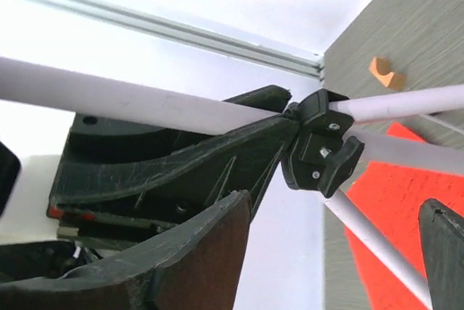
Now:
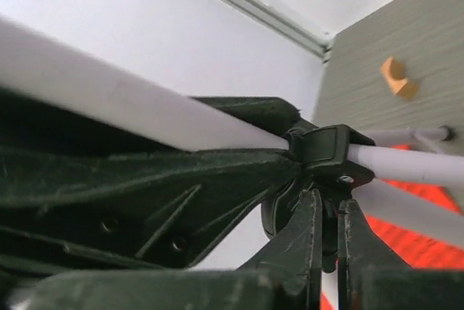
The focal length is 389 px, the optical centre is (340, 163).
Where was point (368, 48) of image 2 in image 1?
[355, 56]
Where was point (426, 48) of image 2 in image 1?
[403, 39]
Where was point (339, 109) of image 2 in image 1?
hidden
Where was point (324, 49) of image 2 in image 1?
[318, 69]
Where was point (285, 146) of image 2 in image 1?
moved
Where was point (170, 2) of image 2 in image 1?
[174, 67]
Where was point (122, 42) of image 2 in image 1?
hidden
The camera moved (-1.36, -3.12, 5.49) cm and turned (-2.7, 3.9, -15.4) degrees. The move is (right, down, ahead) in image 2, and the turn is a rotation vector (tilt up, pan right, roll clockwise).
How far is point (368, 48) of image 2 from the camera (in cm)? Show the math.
Match in image 1: (355, 56)
Lens distortion: small
With the camera's turn undone = (355, 56) rotated by (2.7, -3.9, 15.4) degrees = (360, 41)
Parallax in x = 360 - 368 = -8 px, too small to triangulate
Depth by eye: about 69.2 cm
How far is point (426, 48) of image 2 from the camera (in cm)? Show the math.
Match in image 1: (403, 39)
Lens distortion: small
With the camera's turn undone = (403, 39) rotated by (2.7, -3.9, 15.4) degrees = (410, 38)
Parallax in x = 410 - 426 = -16 px
Pixels from centre = 410 - 340 = 70 px
Depth = (focal length * move right - pixels from centre * move ahead) / parallax = (389 * (-1.36) - 70 * 5.49) / (-16) = (-529.04 - 384.3) / (-16) = -913.34 / (-16) = 57.1 cm
